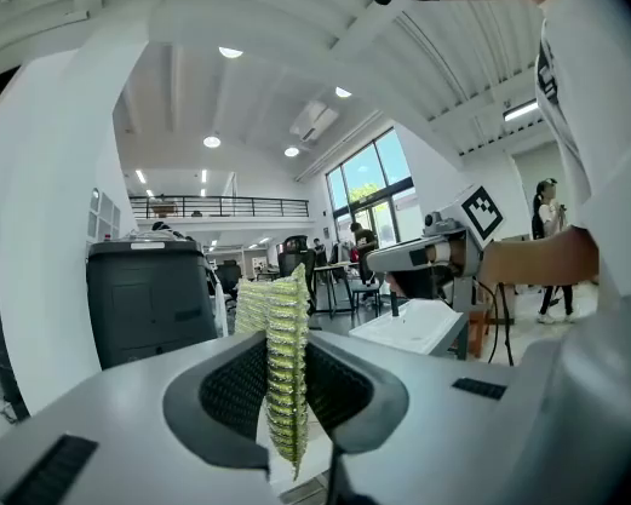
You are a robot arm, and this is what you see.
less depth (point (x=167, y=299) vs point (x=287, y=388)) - point (x=287, y=388)
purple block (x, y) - no purple block in view
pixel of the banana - no banana in this image
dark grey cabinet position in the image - (x=150, y=306)
